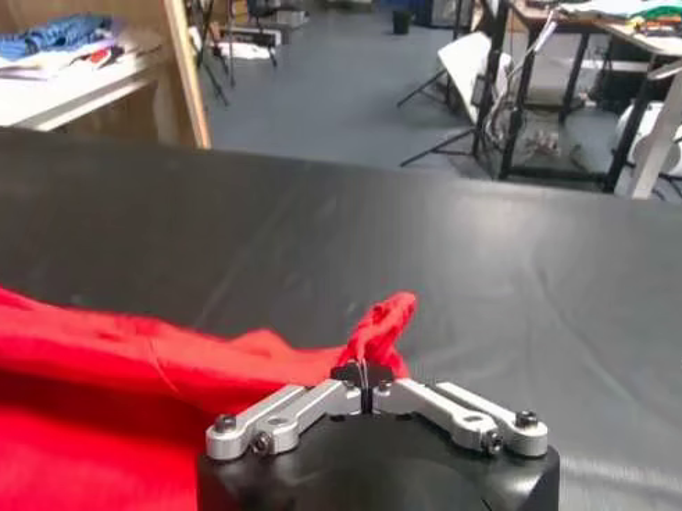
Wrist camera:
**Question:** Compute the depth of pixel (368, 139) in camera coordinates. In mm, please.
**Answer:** Approx. 2713mm.

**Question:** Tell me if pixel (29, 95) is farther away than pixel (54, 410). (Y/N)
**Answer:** Y.

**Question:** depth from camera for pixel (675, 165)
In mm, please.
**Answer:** Approx. 2185mm.

